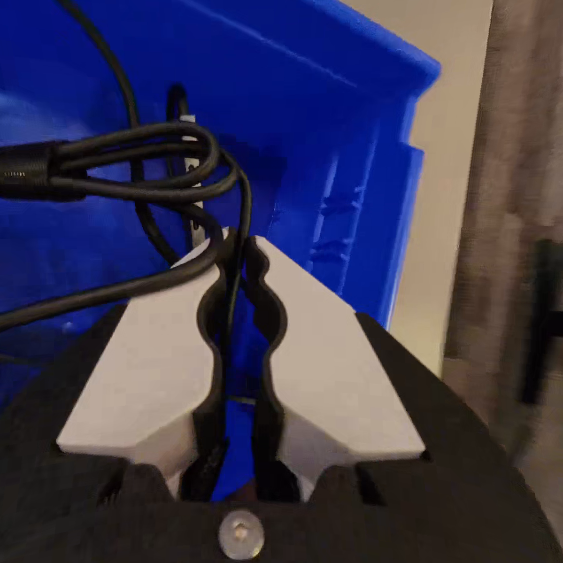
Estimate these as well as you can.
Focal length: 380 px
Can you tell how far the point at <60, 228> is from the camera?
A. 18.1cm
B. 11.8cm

A

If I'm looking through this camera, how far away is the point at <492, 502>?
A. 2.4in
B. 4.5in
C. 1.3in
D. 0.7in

A

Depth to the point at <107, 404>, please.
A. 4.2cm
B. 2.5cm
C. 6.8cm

C

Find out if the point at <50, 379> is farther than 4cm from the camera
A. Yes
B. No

A

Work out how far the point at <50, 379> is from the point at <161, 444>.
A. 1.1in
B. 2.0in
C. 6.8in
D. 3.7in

A

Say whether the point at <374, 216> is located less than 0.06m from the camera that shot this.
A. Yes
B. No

B

